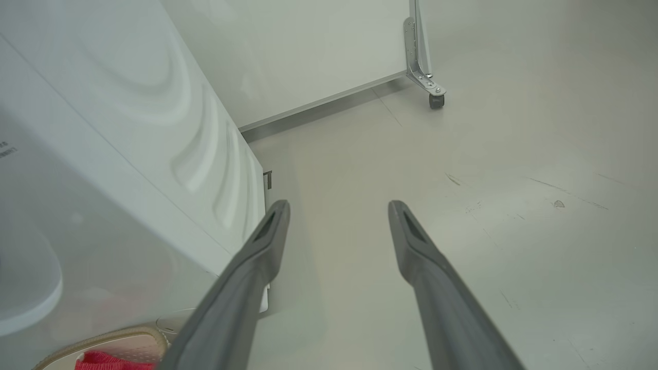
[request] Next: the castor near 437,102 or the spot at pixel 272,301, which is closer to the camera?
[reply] spot at pixel 272,301
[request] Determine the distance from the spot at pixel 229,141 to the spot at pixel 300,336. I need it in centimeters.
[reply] 44.8
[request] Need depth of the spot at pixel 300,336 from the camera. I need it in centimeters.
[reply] 45.3
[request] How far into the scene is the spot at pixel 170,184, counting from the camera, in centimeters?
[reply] 31.5
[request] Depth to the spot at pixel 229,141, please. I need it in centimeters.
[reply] 58.6
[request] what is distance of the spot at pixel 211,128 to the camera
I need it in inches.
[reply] 20.0
